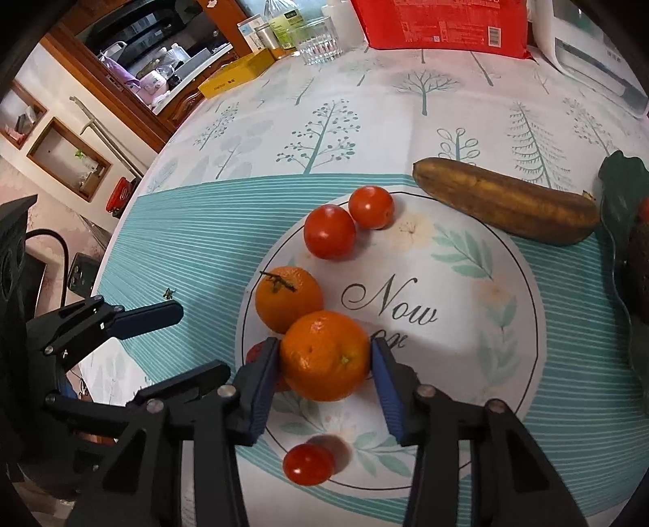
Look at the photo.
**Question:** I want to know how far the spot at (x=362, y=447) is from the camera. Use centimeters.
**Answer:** roughly 11.6 centimeters

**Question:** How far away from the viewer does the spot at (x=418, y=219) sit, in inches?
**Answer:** roughly 6.0 inches

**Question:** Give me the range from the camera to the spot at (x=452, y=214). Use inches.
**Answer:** roughly 5.7 inches

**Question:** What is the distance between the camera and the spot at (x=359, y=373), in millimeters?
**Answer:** roughly 107 millimeters

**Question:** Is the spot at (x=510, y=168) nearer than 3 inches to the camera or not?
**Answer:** no

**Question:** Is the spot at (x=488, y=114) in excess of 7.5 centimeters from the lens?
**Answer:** yes

